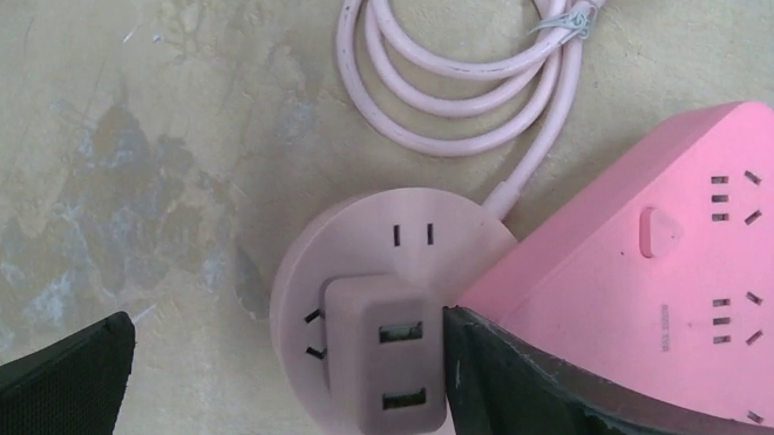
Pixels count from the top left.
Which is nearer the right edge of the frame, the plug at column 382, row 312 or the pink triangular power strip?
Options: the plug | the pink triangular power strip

the pink triangular power strip

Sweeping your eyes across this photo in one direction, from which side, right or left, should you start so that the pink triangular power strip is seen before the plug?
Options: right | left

right

